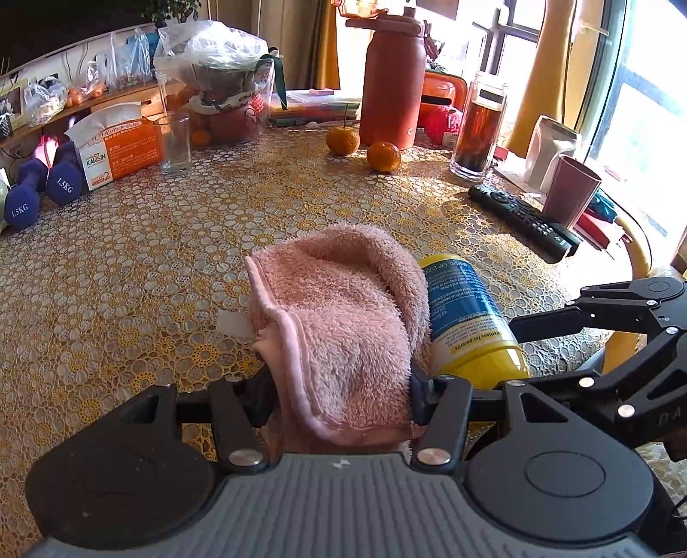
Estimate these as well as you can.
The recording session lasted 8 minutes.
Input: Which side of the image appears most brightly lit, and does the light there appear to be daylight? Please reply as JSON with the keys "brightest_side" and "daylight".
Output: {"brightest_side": "right", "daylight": true}
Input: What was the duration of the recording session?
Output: 8 minutes
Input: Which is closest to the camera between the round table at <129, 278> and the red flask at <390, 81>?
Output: the round table
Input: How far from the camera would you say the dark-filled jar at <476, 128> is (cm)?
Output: about 40.8 centimetres
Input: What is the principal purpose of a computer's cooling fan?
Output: It moves air to carry heat away from the components and prevent them from overheating.
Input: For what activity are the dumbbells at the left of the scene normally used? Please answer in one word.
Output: Exercise
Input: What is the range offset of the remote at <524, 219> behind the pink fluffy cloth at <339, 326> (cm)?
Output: about 24.1 centimetres
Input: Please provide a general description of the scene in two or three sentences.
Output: A black gripper is positioned over a table with a patterned, lace-like covering, with a pink fluffy cloth between its jaws and a blue and yellow container close by. Various household items, including oranges, bottles, a cup and dumbbells, are arranged around the table. Windows and curtains are visible in the background.
